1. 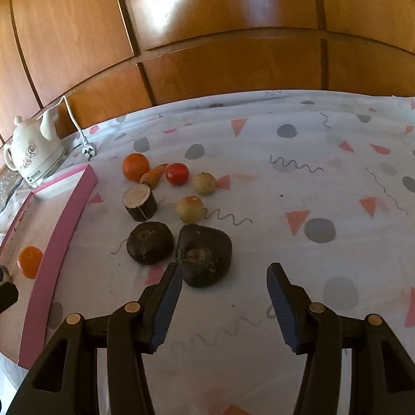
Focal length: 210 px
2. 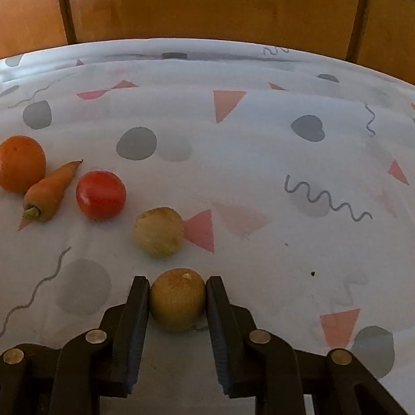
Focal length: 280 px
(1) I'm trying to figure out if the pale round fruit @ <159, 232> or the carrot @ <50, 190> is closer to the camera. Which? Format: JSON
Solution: {"result": "pale round fruit"}
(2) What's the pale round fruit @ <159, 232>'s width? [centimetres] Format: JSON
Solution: {"result_cm": 2.6}
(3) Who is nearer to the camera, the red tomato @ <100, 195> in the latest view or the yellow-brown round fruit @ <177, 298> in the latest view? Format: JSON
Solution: {"result": "yellow-brown round fruit"}
